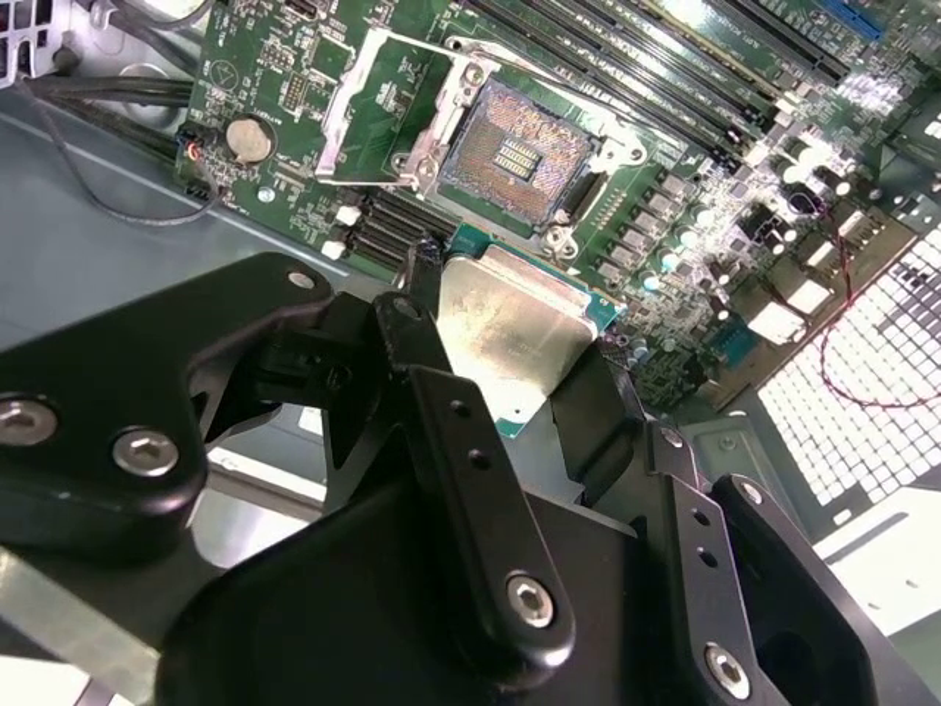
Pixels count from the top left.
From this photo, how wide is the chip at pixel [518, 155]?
0.056 metres.
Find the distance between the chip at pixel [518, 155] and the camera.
0.267 metres.
